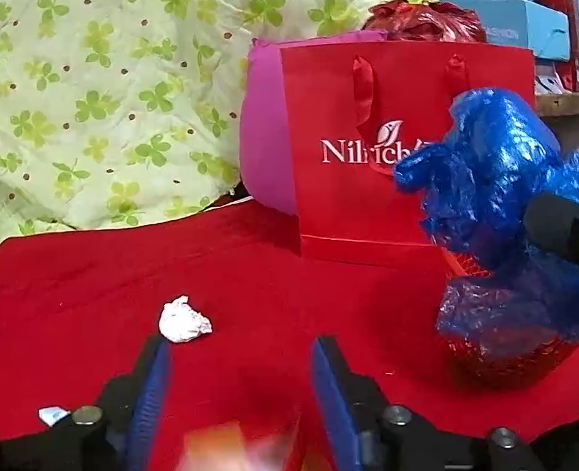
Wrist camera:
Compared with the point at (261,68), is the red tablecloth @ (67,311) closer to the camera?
Yes.
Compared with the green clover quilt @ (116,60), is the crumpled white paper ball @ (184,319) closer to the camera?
Yes.
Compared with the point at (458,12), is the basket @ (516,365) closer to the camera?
Yes.
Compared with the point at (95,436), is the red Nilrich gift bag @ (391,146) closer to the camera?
No.
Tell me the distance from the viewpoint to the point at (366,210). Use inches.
20.5 in.
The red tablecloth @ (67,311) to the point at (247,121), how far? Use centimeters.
I'd say 50.8 cm.
